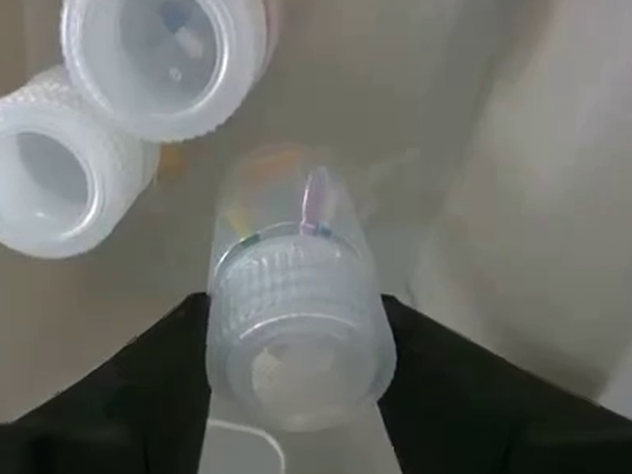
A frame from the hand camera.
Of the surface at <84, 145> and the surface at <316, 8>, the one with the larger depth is the surface at <316, 8>.
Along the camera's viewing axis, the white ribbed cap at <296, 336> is 3.2 in out.
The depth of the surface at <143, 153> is 4.1 in.
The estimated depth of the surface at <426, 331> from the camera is 3.5 in.
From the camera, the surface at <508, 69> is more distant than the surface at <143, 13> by 2.4 in.
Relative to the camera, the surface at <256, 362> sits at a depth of 3.3 in.
